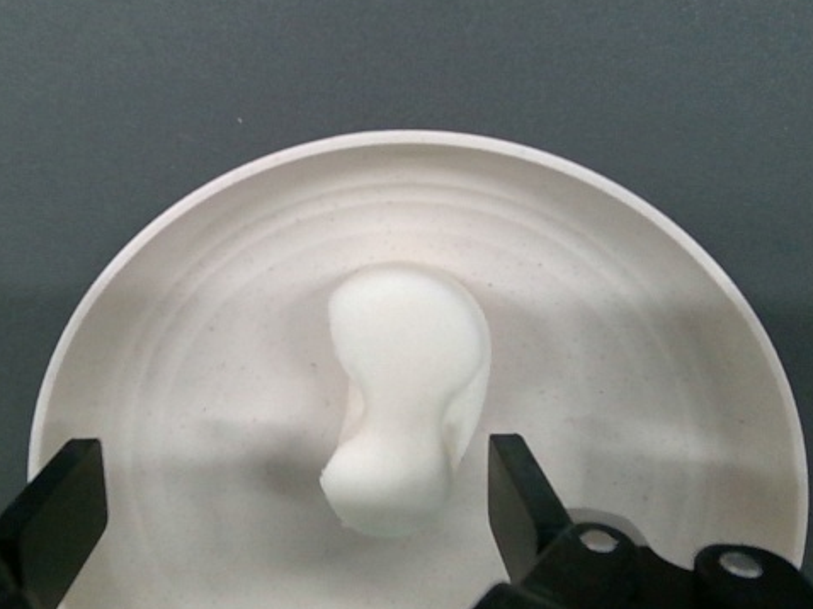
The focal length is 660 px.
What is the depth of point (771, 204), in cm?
17.7
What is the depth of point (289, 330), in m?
0.185
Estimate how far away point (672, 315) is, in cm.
16.7
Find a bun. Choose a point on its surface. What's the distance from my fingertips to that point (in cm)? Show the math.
Where the fingertips would meet: at (299, 479), depth ≈ 16.4 cm
Bun: at (407, 393), depth ≈ 17.7 cm
Forward = object depth − fingertip depth = 17.7 − 16.4 = 1.3 cm
Right of the fingertips ≈ 2.8 cm
Down from the fingertips ≈ -1.8 cm
Straight-line distance = √(forward² + right² + down²) = √(1.3² + 2.8² + (-1.8)²) = 3.6 cm
